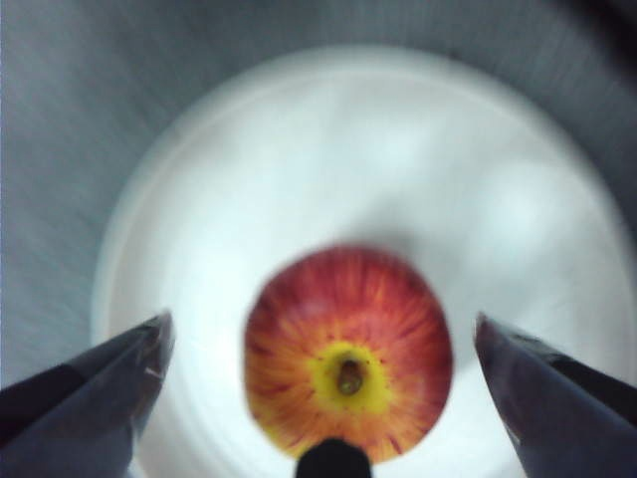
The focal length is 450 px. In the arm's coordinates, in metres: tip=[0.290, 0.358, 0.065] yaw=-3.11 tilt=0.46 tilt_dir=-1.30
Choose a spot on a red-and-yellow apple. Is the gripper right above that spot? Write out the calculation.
Red-and-yellow apple: pixel (347, 348)
Spot straight below the gripper: (326, 324)
Gap right in the image ≈ 0.007 m
Gap up in the image ≈ -0.005 m
Image right, in the arm's axes = (cos(yaw), sin(yaw)) = (cos(-3.11), sin(-3.11)) = (-1.000, -0.032)
Image up, in the arm's axes = (-sin(yaw), cos(yaw)) = (0.032, -1.000)
Move = gap right × image right + gap up × image up = 0.007 × (-1.000, -0.032) + (-0.005) × (0.032, -1.000) = (-0.007, 0.005) m
New position = tip + move = (0.290, 0.358) + (-0.007, 0.005) = (0.283, 0.363) m
Length of the move = √((-0.007)² + 0.005²) = 0.009 m
Lined up (within 0.02 m)? 0.009 < 0.02, so yes
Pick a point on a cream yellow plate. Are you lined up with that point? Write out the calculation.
Cream yellow plate: pixel (198, 198)
Spot straight below the gripper: (326, 324)
Gap right in the image ≈ -0.062 m
Gap up in the image ≈ 0.046 m
Image right, in the arm's axes = (cos(yaw), sin(yaw)) = (cos(-3.11), sin(-3.11)) = (-1.000, -0.032)
Image up, in the arm's axes = (-sin(yaw), cos(yaw)) = (0.032, -1.000)
Move = gap right × image right + gap up × image up = -0.062 × (-1.000, -0.032) + 0.046 × (0.032, -1.000) = (0.063, -0.044) m
New position = tip + move = (0.290, 0.358) + (0.063, -0.044) = (0.353, 0.314) m
Length of the move = √(0.063² + (-0.044)²) = 0.077 m
Lined up (within 0.02 m)? 0.077 ≥ 0.02, so no
